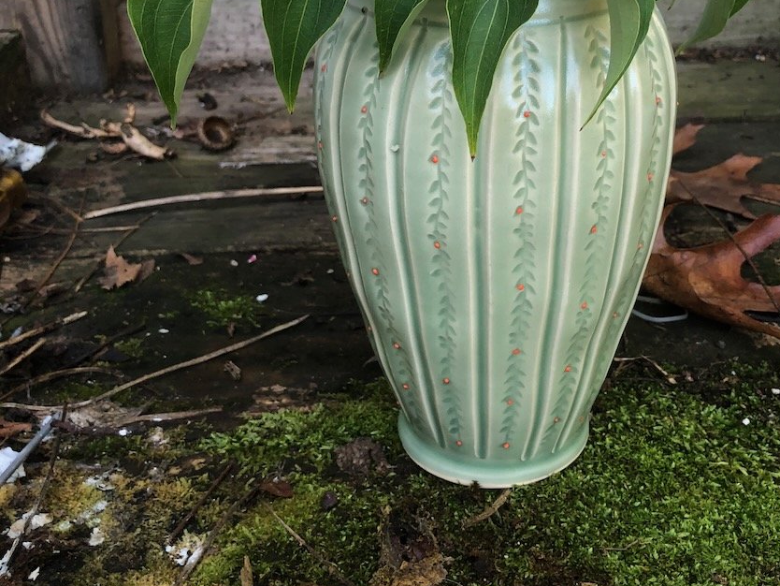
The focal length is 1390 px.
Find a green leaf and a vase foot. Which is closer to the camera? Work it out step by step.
Green leaf: pixel (490, 4), depth ≈ 34.8 cm
Vase foot: pixel (487, 466), depth ≈ 45.0 cm
Depths: 34.8 < 45.0
Closer to the camera: green leaf
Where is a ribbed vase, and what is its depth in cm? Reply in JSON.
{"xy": [497, 224], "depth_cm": 38.6}
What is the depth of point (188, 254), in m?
0.593
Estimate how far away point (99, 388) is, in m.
0.502
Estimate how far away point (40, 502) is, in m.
0.446
